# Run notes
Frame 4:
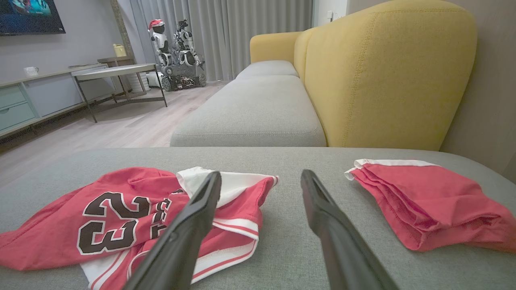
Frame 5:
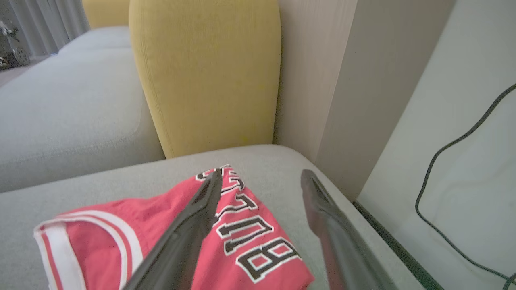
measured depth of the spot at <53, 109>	51.0 cm
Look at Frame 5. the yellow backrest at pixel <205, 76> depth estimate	39.3 cm
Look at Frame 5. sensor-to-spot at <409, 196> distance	48.4 cm
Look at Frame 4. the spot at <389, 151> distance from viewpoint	46.0 cm
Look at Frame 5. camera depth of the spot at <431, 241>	44.1 cm
